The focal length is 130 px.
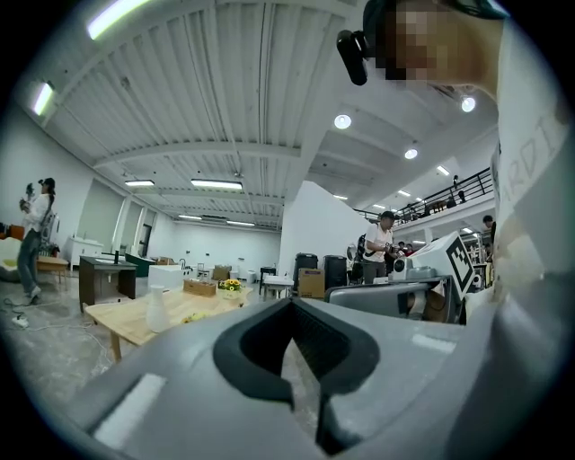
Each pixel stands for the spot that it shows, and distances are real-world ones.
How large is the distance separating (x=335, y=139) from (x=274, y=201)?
3725 mm

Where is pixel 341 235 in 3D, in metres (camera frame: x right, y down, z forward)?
(1.737, 0.167, 4.306)

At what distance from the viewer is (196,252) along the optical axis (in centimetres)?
507.5

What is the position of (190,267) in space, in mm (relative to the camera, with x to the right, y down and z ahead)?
(-2973, 1106, 3507)

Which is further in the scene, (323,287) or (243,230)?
(243,230)

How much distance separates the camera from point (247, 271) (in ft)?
17.592

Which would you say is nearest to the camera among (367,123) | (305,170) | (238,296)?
(238,296)

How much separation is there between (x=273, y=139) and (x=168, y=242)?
5.966 m

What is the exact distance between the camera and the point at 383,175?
20.835 ft

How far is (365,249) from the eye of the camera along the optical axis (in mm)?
1837

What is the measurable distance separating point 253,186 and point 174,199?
3.368 m

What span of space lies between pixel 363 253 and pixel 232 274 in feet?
16.364

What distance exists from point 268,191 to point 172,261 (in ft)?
16.187

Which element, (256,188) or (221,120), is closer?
(221,120)

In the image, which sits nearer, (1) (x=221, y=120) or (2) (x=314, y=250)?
(1) (x=221, y=120)

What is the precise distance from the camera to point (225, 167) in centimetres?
257.2

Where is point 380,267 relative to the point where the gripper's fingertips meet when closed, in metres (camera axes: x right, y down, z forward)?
(1.337, 0.486, 1.636)

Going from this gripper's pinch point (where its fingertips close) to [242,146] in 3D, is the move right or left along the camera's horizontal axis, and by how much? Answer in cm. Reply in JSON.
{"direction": "left", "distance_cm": 76.1}

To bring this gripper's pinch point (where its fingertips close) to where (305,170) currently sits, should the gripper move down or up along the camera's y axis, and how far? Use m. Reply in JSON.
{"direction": "up", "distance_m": 1.089}

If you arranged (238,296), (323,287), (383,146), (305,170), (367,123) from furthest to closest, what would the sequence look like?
1. (383,146)
2. (367,123)
3. (323,287)
4. (305,170)
5. (238,296)

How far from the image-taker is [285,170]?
2.641 meters

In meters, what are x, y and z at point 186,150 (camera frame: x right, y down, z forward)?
(-1.741, -1.364, 1.771)

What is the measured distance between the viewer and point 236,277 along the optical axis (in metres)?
5.173

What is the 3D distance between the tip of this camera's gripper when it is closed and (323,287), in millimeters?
3288

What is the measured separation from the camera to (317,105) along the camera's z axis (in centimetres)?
116.7

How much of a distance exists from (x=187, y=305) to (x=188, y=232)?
577.4 cm

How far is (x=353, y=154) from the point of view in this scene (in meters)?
5.277
